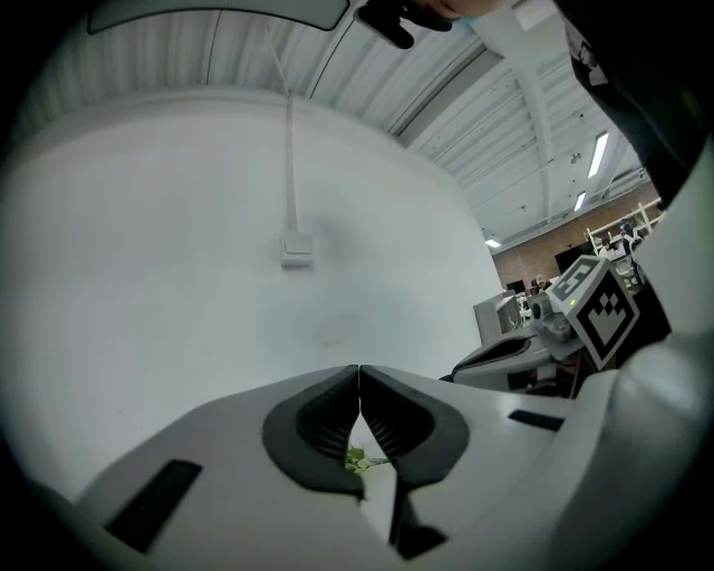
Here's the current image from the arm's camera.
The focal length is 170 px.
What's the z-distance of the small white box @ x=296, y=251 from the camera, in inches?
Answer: Roughly 16.3 in.
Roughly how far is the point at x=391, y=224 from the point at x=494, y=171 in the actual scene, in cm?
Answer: 230.5 cm
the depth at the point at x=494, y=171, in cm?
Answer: The point at x=494, y=171 sits about 162.0 cm away.
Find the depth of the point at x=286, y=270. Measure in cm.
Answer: It's about 42.9 cm away.
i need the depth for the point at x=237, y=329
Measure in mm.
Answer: Maybe 330 mm.
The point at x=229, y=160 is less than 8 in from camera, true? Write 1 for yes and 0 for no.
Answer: 0
